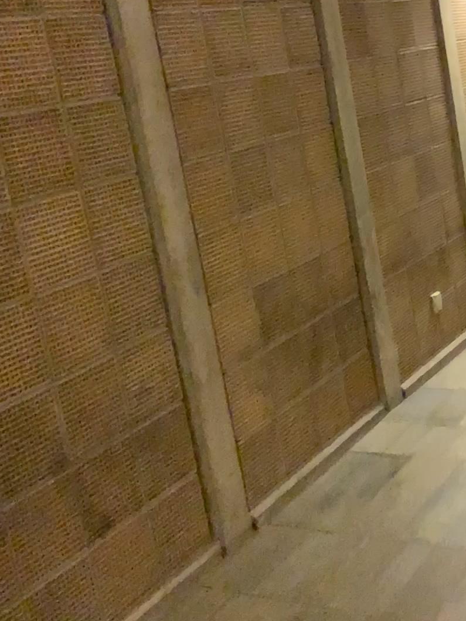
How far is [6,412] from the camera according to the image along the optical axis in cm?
256

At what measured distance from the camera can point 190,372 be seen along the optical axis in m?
3.16

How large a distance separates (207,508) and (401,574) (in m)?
0.70

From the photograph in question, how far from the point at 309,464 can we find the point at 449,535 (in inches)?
31.0

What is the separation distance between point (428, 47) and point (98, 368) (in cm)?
280

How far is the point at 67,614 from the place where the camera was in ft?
8.97

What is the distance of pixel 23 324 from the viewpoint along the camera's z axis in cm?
261

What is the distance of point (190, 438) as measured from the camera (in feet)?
10.4

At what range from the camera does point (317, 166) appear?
381 cm

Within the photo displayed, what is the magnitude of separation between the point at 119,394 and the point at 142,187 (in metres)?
0.65

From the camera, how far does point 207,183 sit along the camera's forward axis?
3.26m

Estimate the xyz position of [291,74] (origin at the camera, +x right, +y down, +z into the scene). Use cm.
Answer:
(23, -95, 368)

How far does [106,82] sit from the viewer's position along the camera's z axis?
2861mm

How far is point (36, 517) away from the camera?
265cm

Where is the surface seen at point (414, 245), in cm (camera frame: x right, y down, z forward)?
(88, -32, 450)

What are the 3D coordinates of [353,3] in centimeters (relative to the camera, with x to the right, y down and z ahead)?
(53, -137, 406)
